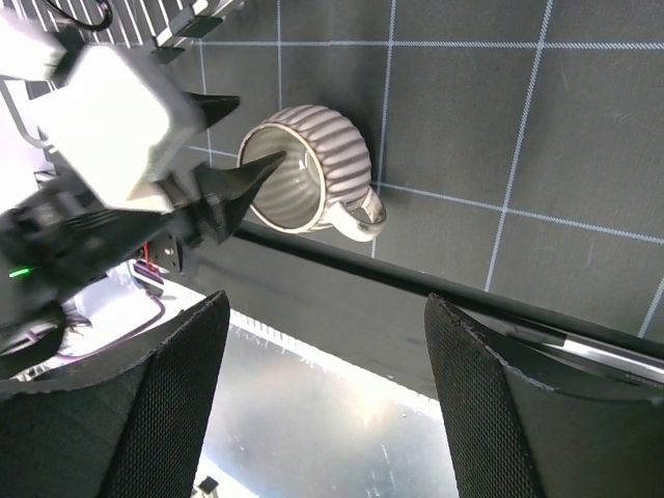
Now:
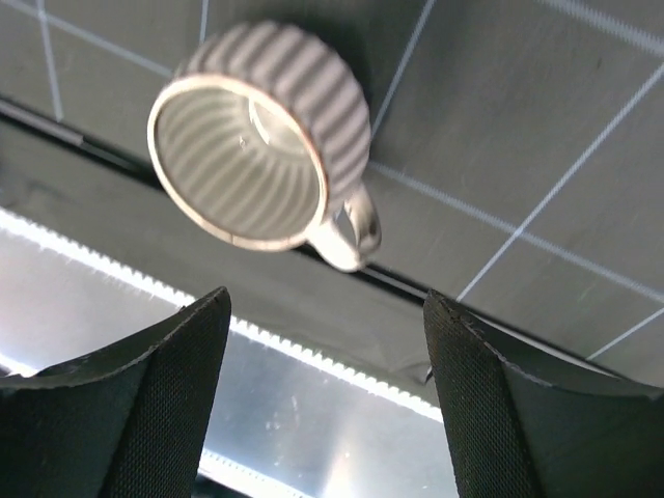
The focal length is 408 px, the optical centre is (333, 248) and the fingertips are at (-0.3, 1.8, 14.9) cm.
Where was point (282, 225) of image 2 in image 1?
[307, 215]
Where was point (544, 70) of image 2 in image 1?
[465, 84]
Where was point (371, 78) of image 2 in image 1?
[370, 128]
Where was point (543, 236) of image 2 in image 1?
[525, 208]
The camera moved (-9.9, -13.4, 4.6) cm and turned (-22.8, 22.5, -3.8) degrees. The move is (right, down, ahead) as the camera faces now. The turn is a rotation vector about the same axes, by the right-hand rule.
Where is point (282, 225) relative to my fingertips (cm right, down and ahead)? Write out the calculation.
Match in image 1: (307, 215)
Lens distortion: small
Without the rotation = (307, 215) rotated by (22.8, -22.5, 3.8) degrees = (124, 10)
Parallax in y = 10 - 225 = -215 px
Pixels from centre = 10 - 248 = -238 px
Depth = (focal length × move down - pixels from centre × move ahead) / parallax = (408 × (-13.4) - (-238) × 4.6) / (-215) = (-5467.2 - (-1094.8)) / (-215) = -4372.4 / (-215) = 20.3 cm
Right of the camera = (x - centre x) × depth / focal length = (282 - 333) × 20.3 / 408 = -2.5 cm
Down from the camera = (y - centre y) × depth / focal length = (225 - 248) × 20.3 / 408 = -1.1 cm
From the fingertips = (right, down, depth) - fingertips = (-2.5, -1.1, 20.3) - (-0.3, 1.8, 14.9) = (-2.2, -2.9, 5.4) cm
Would closing now pinch that exact spot? no
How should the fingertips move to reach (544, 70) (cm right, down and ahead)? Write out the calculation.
Match in image 1: (465, 84)
Lens distortion: small
Without the rotation = (465, 84) rotated by (22.8, -22.5, 3.8) degrees = (331, -130)
Parallax in x = 331 - 544 = -213 px
Pixels from centre = 331 - 333 = -2 px
Depth = (focal length × move right - pixels from centre × move ahead) / parallax = (408 × (-9.9) - (-2) × 4.6) / (-213) = (-4039.2 - (-9.2)) / (-213) = -4030 / (-213) = 18.9 cm
Right of the camera ≈ 9.9 cm
Down from the camera ≈ -8.4 cm
From the fingertips = (right, down, depth) - fingertips = (9.9, -8.4, 18.9) - (-0.3, 1.8, 14.9) = (10.2, -10.2, 4.0) cm
Would closing now pinch that exact spot? no
